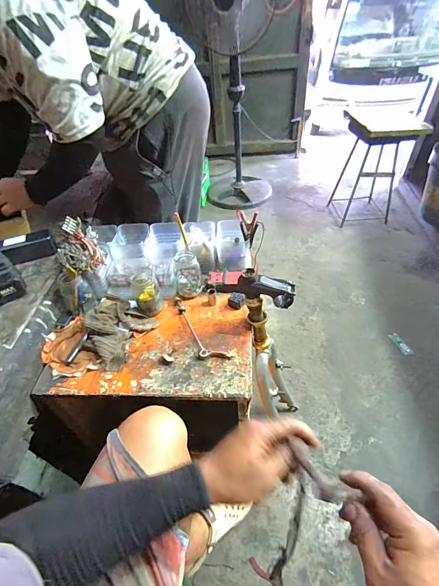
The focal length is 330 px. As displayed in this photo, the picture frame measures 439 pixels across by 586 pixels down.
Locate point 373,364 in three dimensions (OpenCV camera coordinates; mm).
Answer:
(557, 263, 1162)

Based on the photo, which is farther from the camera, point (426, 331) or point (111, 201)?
point (426, 331)

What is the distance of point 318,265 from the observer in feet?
5.302

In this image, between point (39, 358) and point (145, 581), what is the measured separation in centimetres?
46.9

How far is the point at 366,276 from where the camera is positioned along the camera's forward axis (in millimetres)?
1608

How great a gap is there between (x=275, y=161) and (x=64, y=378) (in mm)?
2353

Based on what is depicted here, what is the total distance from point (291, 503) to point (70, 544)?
703mm

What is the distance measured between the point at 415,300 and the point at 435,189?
1.869ft

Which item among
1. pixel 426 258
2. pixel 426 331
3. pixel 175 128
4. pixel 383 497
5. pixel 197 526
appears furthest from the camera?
pixel 426 258

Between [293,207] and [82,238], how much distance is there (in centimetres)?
151.0

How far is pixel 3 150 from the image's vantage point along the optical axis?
36.70 inches

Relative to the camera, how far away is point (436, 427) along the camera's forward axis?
0.976 meters

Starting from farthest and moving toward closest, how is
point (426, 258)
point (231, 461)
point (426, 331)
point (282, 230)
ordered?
point (282, 230), point (426, 258), point (426, 331), point (231, 461)

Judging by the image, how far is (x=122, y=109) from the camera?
2.605 ft

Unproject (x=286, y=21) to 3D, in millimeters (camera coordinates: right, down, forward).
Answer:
(405, -1622, 2062)

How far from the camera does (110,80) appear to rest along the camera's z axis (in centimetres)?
73.4

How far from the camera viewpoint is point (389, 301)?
1501 millimetres

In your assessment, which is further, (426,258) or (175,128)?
(426,258)

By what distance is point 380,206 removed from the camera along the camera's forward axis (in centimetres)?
196.4

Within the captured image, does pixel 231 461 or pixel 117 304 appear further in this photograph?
pixel 117 304

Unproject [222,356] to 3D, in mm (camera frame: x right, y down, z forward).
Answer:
(6, 133, 663)

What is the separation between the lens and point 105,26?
689 mm

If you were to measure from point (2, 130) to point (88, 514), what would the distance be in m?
0.988
